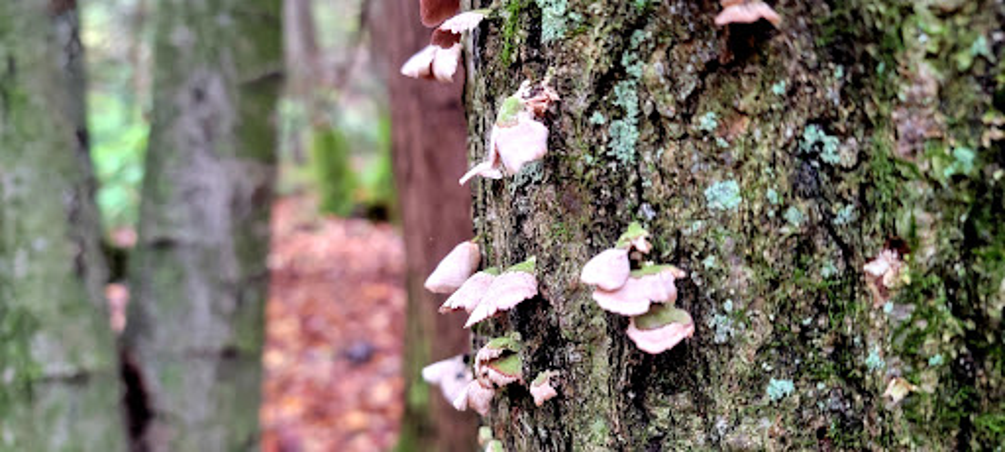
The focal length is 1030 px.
The real-world width of the cluster of mushrooms at 483,307 is close to 0.06 m.
The range from the camera to the shelf fungus at 517,132 is 0.43 m.
Regardless of how they appear in the image, the bigger of the white mushroom cap at 660,329 and the shelf fungus at 517,132 is the shelf fungus.
